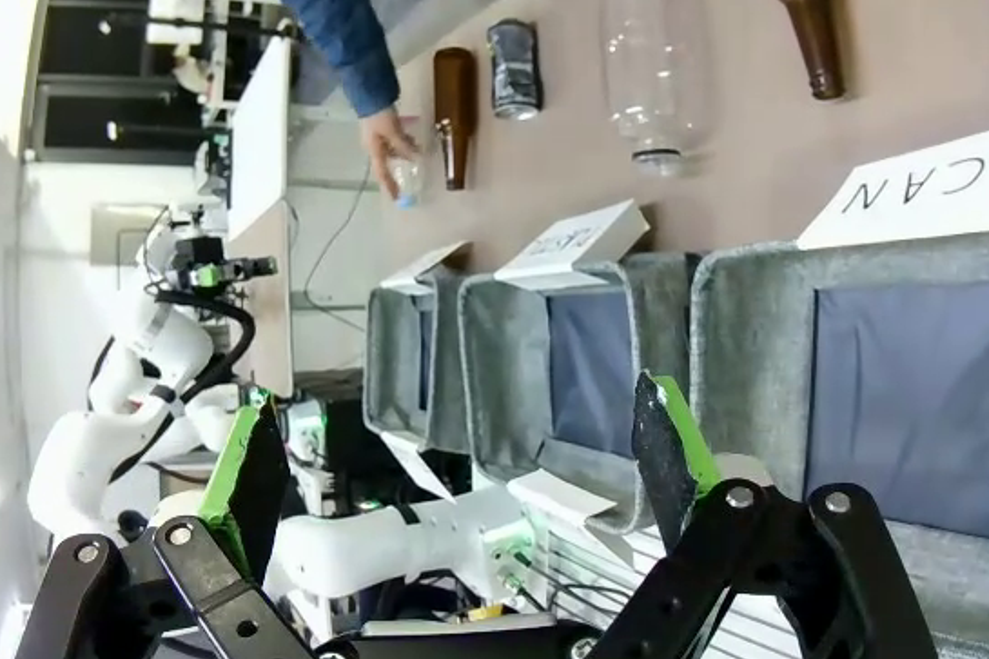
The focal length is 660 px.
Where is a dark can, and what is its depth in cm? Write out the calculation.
Pixel: (512, 44)
Edge pixels: (510, 20), (519, 119)
Apparent span = √((519 - 510)² + (119 - 20)²) = 99 px
Physical span ≈ 11.9 cm
Distance = focal length × physical span / apparent span = 660 × 11.9 / 99 = 79.3 cm
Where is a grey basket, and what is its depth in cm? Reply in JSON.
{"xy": [505, 316], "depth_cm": 71.8}
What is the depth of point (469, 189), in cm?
90.5
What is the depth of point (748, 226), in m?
0.478
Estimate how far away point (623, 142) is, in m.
0.620
